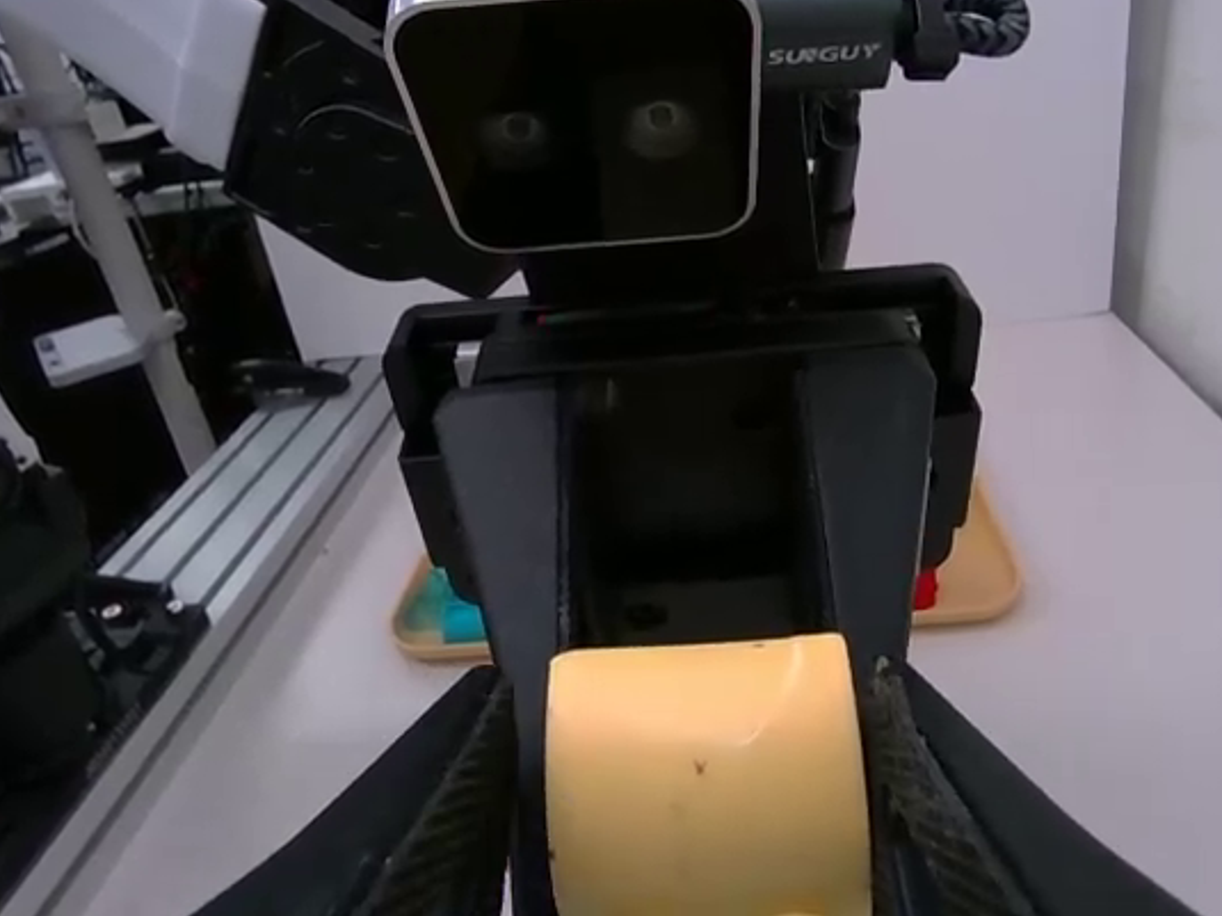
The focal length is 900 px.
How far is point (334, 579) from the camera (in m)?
0.617
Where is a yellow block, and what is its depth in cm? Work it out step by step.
Pixel: (706, 777)
Edge pixels: (547, 777), (862, 777)
Size in pixels = 862 - 547 = 315 px
Physical size ~ 3.1 cm
Depth = focal length * physical size / size in pixels = 900 * 3.1 / 315 = 8.9 cm
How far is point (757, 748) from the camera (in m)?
0.088
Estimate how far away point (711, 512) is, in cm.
15.3
